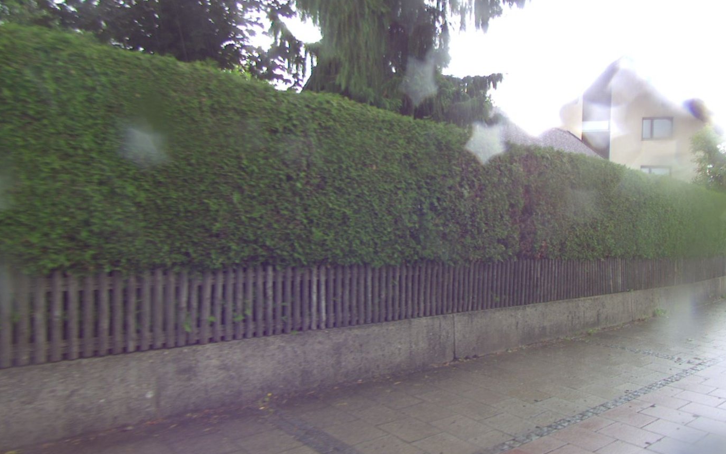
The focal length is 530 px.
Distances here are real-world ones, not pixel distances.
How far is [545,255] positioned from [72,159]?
18.7 ft

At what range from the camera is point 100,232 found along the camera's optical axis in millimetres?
3577

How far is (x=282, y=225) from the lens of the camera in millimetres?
4377

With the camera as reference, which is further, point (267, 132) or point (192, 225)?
point (267, 132)

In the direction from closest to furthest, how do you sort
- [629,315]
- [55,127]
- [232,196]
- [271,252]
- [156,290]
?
[55,127] < [156,290] < [232,196] < [271,252] < [629,315]

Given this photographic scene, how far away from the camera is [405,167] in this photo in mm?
5281

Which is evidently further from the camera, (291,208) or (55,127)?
(291,208)

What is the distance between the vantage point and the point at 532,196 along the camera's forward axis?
22.1ft

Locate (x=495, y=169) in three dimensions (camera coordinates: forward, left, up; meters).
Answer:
(6.15, -1.56, 0.65)

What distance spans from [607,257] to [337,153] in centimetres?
556

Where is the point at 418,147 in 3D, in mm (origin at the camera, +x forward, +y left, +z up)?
(5390, -576, 782)

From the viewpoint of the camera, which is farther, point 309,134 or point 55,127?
point 309,134

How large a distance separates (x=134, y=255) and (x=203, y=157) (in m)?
0.83

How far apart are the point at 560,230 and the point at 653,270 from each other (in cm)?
361

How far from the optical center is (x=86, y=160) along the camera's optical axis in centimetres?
349

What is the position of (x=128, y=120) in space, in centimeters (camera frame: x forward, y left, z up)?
(364, 158, 69)

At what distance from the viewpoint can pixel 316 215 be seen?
461 cm

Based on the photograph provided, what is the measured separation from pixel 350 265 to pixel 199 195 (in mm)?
1662

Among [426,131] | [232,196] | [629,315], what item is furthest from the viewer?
[629,315]

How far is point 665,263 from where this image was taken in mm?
9884

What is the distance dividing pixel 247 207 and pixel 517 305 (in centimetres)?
386

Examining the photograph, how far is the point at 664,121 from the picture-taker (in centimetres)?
3567

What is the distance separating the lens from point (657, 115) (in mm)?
32370
